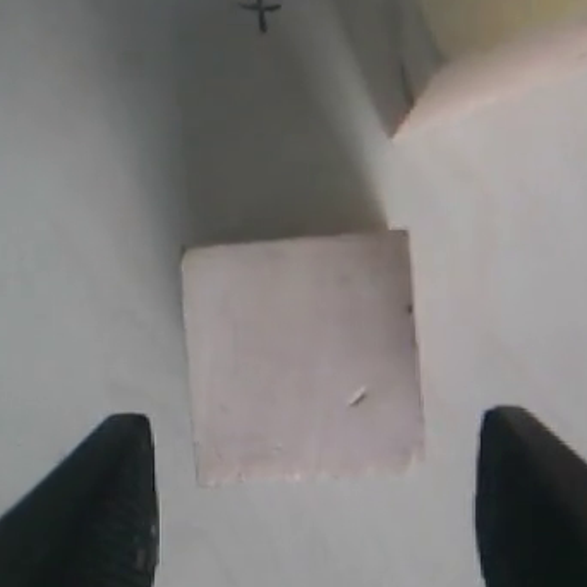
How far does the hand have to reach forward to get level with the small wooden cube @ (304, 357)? Around 2.5 cm
